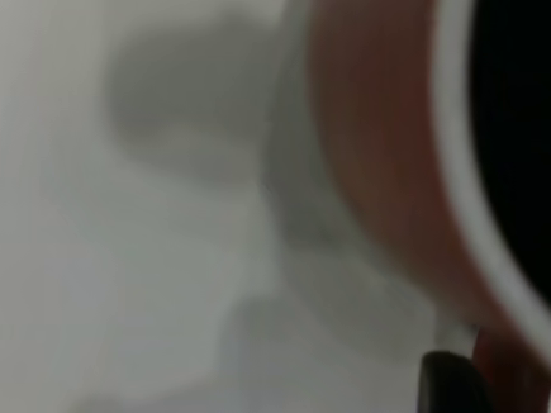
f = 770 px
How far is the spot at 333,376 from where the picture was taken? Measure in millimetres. 175
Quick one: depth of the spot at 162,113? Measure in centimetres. 16.6
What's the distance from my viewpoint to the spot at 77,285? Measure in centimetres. 17.2
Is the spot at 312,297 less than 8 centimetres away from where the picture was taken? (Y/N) N.
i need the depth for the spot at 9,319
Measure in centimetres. 17.4
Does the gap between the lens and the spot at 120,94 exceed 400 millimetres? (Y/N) N.
